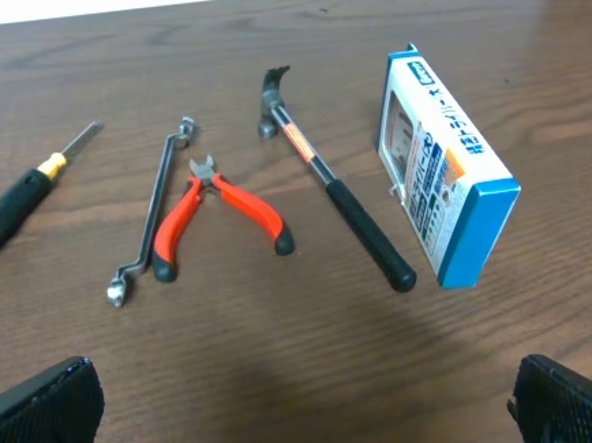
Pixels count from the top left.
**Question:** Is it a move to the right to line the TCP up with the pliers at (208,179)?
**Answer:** no

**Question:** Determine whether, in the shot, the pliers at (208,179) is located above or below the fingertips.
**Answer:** above

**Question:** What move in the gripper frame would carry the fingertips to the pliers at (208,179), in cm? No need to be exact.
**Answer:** 6 cm to the left; 2 cm down; 22 cm forward

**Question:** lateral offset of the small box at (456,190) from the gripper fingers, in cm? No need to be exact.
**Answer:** 8 cm to the right

